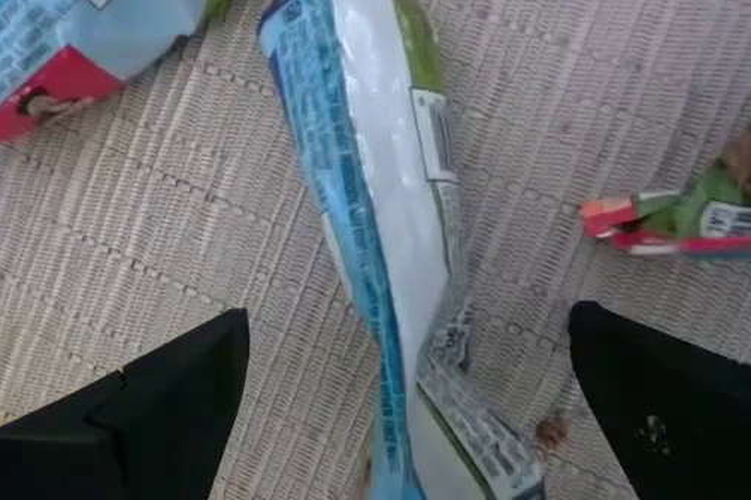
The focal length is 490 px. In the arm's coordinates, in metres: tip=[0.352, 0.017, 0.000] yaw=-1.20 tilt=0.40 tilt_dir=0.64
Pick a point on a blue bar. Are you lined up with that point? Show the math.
Blue bar: at (360, 188)
Going straight down, the gripper lands at: (405, 320)
Error right in the picture ≈ -0.008 m
Error up in the picture ≈ 0.028 m
Picture right, in the arm's axes = (cos(yaw), sin(yaw)) = (cos(-1.20), sin(-1.20)) = (0.362, -0.932)
Picture up, in the arm's axes = (-sin(yaw), cos(yaw)) = (0.932, 0.362)
Move = error right * picture right + error up * picture up = -0.008 * (0.362, -0.932) + 0.028 * (0.932, 0.362) = (0.023, 0.018) m
New position = tip + move = (0.352, 0.017) + (0.023, 0.018) = (0.375, 0.035) m
Distance to move = sqrt(0.023^2 + 0.018^2) = 0.029 m
Lined up (within 0.02 m)? 0.029 >= 0.02, so no
